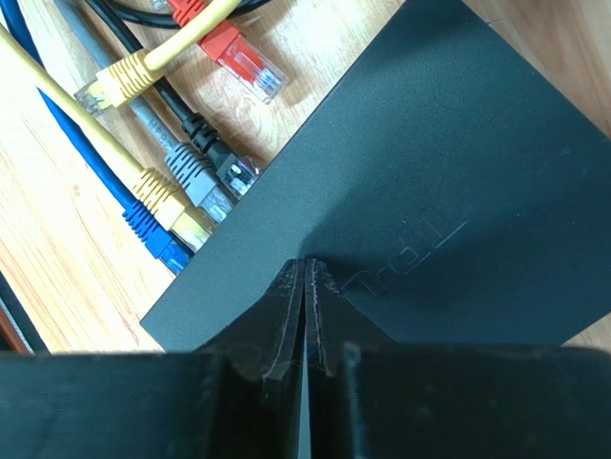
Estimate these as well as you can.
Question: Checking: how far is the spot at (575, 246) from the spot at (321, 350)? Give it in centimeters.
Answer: 8.6cm.

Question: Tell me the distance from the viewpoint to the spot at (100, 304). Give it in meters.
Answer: 0.225m.

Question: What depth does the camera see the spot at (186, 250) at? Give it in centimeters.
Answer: 18.0cm.

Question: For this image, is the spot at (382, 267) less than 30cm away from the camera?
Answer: Yep.

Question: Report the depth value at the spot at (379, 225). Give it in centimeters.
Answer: 14.1cm.

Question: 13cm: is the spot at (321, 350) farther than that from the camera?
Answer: Nope.

